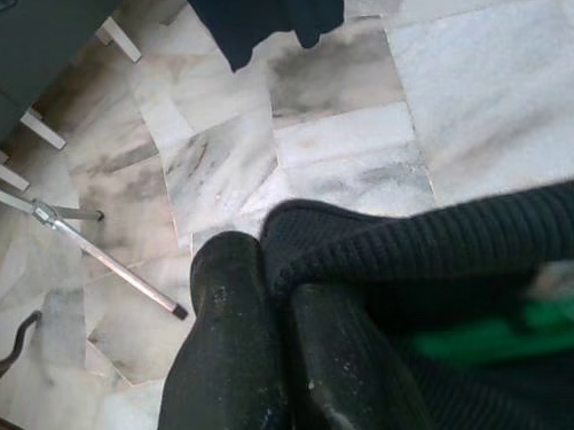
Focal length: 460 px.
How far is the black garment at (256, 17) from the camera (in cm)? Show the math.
Physical size: about 29.7 cm
Edge pixels: (199, 17), (343, 17)
Size in the image = 343 - 199 = 144 px
Distance from the camera = focal length * physical size / size in the image = 460 * 29.7 / 144 = 94.9 cm
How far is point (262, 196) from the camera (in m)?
1.010
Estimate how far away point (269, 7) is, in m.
0.947
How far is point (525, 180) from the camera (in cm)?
78.8
